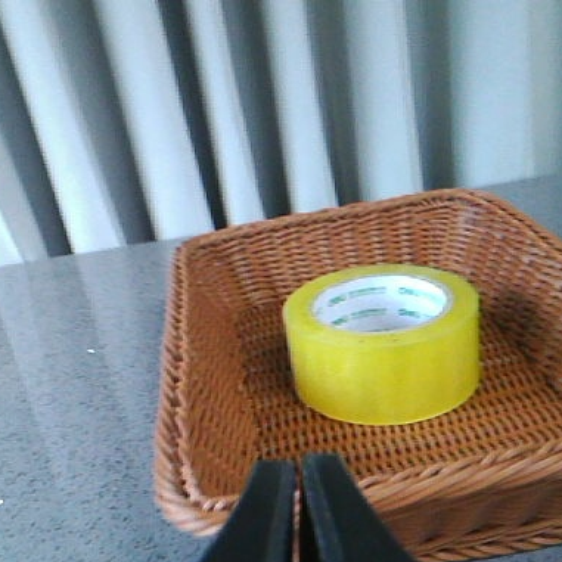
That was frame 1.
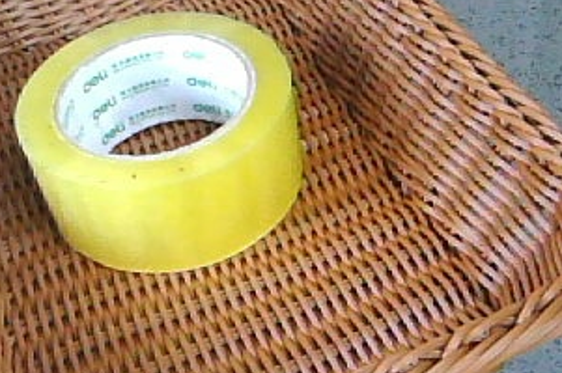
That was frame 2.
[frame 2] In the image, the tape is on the left.
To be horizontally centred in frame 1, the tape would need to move left.
